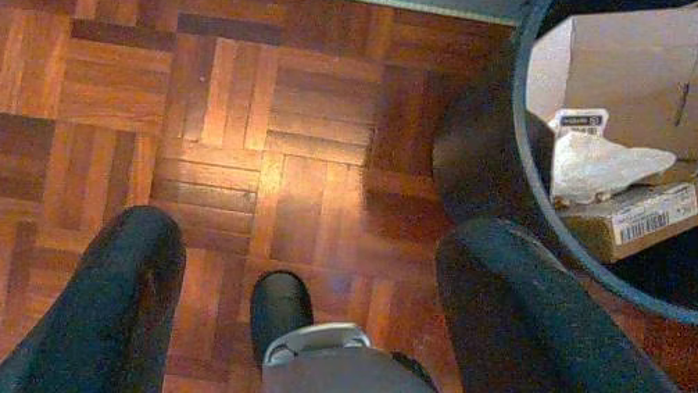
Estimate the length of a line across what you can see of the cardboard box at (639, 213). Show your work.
Physical size ≈ 5.6 cm
Opposite edges: (632, 188), (650, 246)
Size in the image = √((650 − 632)² + (246 − 188)²) = 61 px
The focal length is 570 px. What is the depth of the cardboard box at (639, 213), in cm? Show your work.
Depth = focal length × physical size ÷ size in the image = 570 × 5.6 ÷ 61 = 52.3 cm
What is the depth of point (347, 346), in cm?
33.7
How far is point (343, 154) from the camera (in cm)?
65.8
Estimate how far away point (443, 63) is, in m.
0.66
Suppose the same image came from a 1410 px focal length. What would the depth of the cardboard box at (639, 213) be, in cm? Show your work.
Depth = focal length × physical size ÷ size in the image = 1410 × 5.6 ÷ 61 = 129.4 cm
